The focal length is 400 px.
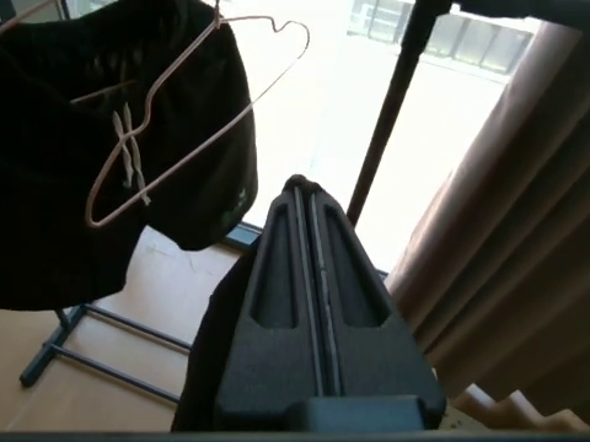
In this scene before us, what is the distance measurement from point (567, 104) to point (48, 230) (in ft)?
2.802

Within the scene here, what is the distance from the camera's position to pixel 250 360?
74mm

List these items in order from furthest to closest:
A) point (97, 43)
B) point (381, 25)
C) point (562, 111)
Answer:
point (381, 25) > point (562, 111) > point (97, 43)

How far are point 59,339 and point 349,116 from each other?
3.868 ft

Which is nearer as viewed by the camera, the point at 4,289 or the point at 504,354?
the point at 4,289

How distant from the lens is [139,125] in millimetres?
563

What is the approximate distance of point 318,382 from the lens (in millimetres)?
72

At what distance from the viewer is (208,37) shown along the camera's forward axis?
1.797 ft

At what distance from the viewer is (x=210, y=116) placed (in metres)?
0.648

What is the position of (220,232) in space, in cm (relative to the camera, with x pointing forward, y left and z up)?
(87.8, 16.6, -2.5)

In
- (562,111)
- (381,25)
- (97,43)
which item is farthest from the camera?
(381,25)

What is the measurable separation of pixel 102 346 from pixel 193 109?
1.035 metres

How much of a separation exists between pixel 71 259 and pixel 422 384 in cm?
70.9

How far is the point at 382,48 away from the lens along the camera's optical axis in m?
1.016

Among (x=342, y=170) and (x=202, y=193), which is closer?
(x=202, y=193)

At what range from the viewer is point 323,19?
101.4cm

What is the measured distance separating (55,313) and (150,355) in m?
0.363

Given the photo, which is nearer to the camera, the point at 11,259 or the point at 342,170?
the point at 11,259

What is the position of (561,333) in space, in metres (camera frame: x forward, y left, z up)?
(1.048, -0.679, -0.288)

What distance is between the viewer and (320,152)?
4.311 ft

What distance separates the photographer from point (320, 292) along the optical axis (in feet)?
0.283

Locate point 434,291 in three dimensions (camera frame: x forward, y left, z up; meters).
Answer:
(1.058, -0.361, -0.183)

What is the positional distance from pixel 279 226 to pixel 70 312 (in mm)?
1488
